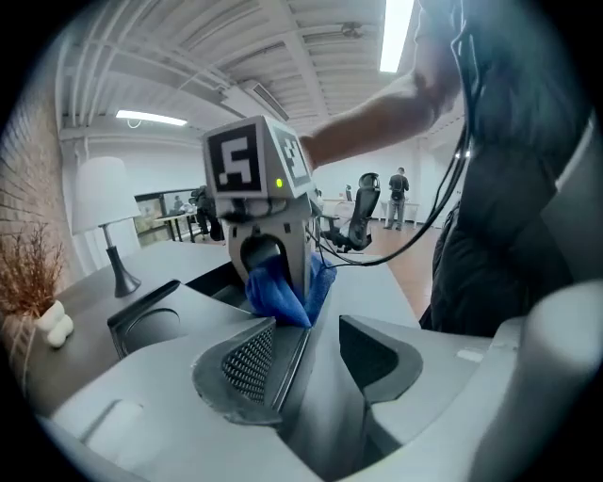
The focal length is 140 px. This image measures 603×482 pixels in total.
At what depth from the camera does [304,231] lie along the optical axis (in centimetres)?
14.0

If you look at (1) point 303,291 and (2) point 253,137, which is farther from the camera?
(1) point 303,291

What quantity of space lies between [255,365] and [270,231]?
0.12 metres

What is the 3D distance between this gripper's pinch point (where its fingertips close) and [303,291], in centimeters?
4.7

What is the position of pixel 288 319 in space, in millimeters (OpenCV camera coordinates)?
(-16, 77, 131)

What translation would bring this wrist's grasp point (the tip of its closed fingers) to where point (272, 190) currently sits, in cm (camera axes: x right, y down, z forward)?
(-3.3, -9.3, -0.6)

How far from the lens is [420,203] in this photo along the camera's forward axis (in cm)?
356.6

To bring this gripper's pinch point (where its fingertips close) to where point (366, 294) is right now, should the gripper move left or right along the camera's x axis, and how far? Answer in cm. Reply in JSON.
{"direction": "right", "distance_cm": 11.9}

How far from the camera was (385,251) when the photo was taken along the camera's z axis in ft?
6.98

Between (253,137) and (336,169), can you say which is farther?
(336,169)

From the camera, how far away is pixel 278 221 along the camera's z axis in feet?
0.45

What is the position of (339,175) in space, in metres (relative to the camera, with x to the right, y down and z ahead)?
(1.055, -2.061, 4.082)

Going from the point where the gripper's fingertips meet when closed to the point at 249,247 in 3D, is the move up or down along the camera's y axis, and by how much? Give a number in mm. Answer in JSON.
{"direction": "up", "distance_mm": 48}

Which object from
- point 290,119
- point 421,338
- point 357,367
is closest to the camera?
point 421,338

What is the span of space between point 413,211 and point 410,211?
0.09 m

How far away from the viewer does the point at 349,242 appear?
1.41 metres

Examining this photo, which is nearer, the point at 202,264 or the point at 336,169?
the point at 202,264

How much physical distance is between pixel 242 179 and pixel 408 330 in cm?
15.9

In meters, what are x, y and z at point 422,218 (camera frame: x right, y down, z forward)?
(3.599, -0.726, 3.629)

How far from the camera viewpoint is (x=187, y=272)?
36.3cm

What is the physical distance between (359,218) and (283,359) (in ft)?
4.53

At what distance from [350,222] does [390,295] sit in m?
1.19

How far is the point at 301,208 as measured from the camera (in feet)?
0.43

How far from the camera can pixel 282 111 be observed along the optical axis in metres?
2.33

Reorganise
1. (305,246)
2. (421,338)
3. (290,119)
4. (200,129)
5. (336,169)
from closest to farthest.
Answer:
(421,338)
(305,246)
(200,129)
(290,119)
(336,169)

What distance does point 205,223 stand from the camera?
1.86m

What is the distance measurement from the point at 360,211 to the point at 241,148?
4.492 feet
